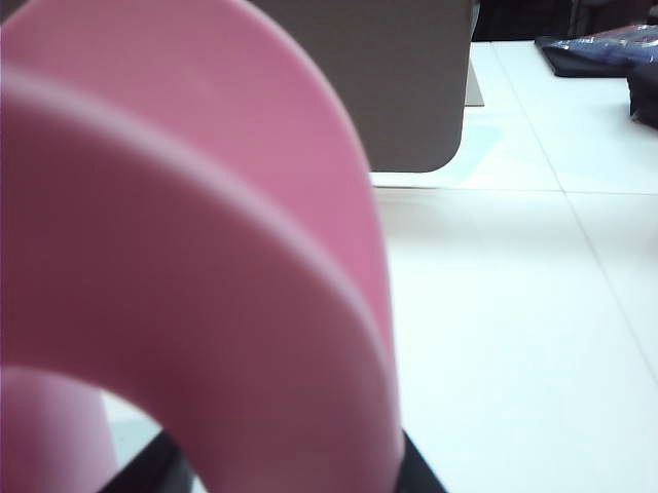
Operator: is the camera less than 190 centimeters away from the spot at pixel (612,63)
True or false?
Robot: True
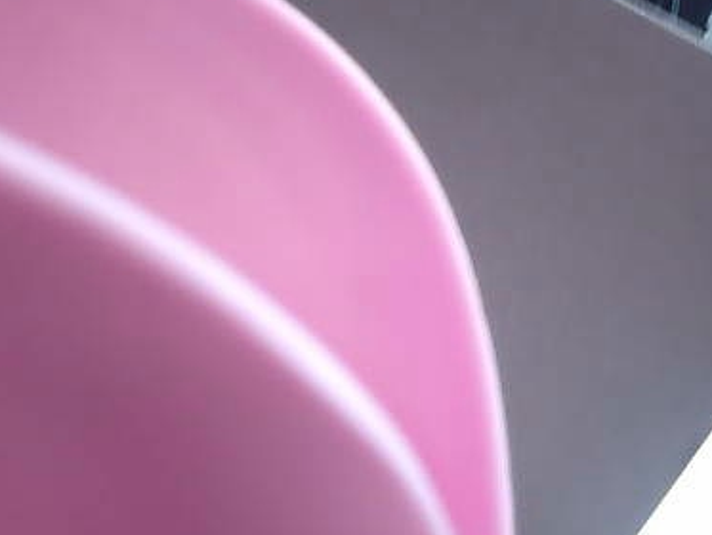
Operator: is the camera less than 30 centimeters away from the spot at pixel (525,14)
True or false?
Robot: False
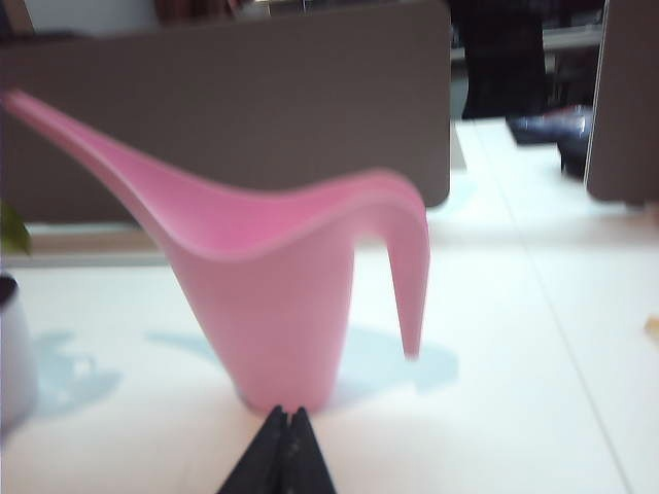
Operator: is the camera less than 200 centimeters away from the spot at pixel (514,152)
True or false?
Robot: True
